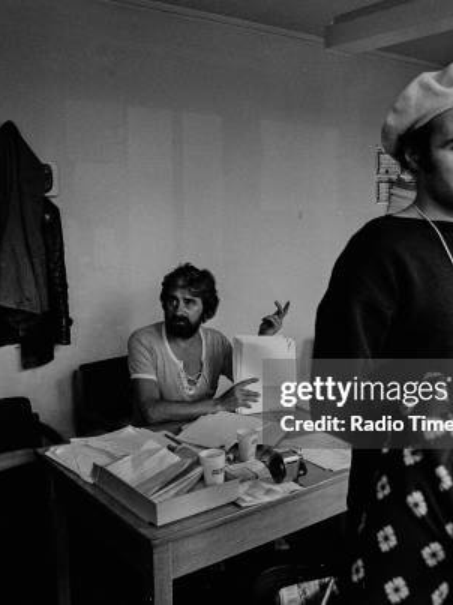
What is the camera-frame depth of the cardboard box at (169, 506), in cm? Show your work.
Edge pixels: (94, 483), (237, 497)
Physical size across the line of sight ~ 37.5 cm
Size in the image = sqrt((237 - 94)**2 + (497 - 483)**2) = 144 px
Focal length ~ 600 px
Distance = focal length * physical size / size in the image = 600 * 37.5 / 144 = 156.2 cm
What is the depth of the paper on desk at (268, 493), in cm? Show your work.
Edge pixels: (236, 496), (302, 488)
Physical size across the line of sight ~ 18.3 cm
Size in the image = sqrt((302 - 236)**2 + (496 - 488)**2) = 66 px
Distance = focal length * physical size / size in the image = 600 * 18.3 / 66 = 166.4 cm
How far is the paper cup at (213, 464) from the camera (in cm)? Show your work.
Edge pixels: (212, 448), (212, 485)
Physical size across the line of sight ~ 10.0 cm
Size in the image = 485 - 448 = 37 px
Distance = focal length * physical size / size in the image = 600 * 10.0 / 37 = 162.2 cm
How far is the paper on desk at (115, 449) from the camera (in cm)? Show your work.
Edge pixels: (45, 453), (174, 442)
Physical size across the line of sight ~ 41.3 cm
Size in the image = sqrt((174 - 45)**2 + (453 - 442)**2) = 129 px
Distance = focal length * physical size / size in the image = 600 * 41.3 / 129 = 192.1 cm
